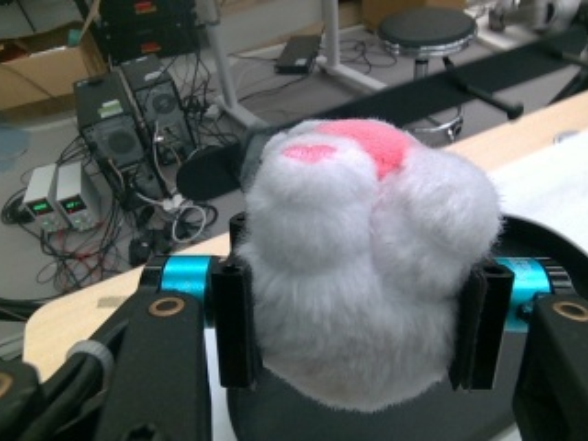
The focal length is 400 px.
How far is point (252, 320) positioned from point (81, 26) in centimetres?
250.6

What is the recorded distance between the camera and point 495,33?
2.174 m

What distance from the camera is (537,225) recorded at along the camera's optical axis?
33.5cm

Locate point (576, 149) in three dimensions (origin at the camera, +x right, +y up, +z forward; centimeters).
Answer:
(32.5, 8.1, 44.6)

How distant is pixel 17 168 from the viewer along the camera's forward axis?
5.928ft

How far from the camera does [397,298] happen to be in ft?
0.249

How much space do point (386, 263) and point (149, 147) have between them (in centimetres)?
144.9

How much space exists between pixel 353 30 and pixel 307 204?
274.3 cm

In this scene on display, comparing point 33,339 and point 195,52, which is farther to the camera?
point 195,52

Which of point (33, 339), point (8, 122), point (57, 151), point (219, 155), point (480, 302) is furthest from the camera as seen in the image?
point (8, 122)

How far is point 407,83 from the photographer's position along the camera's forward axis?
0.200 metres

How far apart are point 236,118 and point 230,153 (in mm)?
1655

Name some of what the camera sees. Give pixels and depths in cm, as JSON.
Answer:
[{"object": "floor", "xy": [0, 261], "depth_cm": 140.4}, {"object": "white plush", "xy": [355, 276], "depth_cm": 7.4}]

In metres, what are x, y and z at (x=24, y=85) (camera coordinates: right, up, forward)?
(-1.323, 0.665, 1.986)

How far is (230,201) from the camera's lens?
1.475 m

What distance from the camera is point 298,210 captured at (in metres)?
0.073

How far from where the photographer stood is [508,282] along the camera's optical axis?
0.076 meters

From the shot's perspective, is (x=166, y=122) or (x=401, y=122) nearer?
(x=401, y=122)
